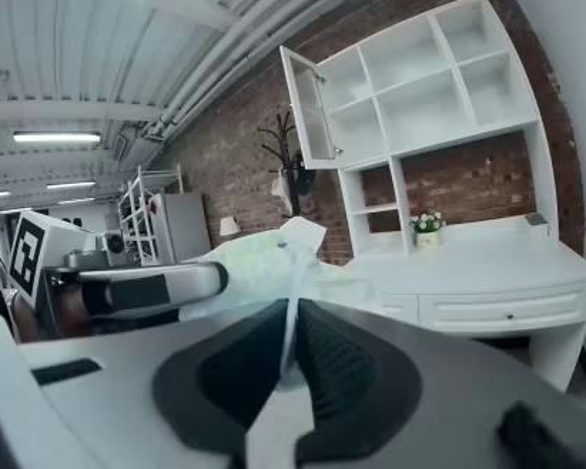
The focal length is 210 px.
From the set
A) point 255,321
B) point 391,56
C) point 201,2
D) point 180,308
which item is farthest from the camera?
point 201,2

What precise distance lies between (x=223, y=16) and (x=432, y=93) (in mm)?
1742

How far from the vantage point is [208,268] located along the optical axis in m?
0.140

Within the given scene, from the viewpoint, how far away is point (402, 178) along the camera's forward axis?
110.5 cm

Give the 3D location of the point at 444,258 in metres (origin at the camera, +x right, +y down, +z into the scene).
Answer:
(0.675, 0.130, 0.866)

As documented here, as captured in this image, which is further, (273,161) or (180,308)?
(273,161)

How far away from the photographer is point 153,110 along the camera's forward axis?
2487mm

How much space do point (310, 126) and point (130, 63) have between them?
91.00 inches

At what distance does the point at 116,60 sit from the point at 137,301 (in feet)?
9.261

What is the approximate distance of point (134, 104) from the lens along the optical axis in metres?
2.272

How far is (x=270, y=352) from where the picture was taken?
0.103m

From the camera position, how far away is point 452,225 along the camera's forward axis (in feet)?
3.425

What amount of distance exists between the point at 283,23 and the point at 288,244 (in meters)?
2.020

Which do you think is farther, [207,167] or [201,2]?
[207,167]

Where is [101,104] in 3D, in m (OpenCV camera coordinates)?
(-2.593, -1.610, 1.971)

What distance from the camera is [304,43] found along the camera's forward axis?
1.322m

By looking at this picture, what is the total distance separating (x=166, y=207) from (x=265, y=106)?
1619 mm

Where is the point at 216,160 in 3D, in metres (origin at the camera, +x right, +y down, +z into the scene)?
(-0.920, -0.857, 2.359)

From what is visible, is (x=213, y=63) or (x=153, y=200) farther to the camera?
(x=153, y=200)

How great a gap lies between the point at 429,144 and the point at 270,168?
1348 millimetres

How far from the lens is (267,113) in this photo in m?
1.726

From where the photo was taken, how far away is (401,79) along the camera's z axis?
962 millimetres

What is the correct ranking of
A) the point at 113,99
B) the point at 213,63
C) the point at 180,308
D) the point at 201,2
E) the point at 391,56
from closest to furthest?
the point at 180,308
the point at 391,56
the point at 201,2
the point at 213,63
the point at 113,99
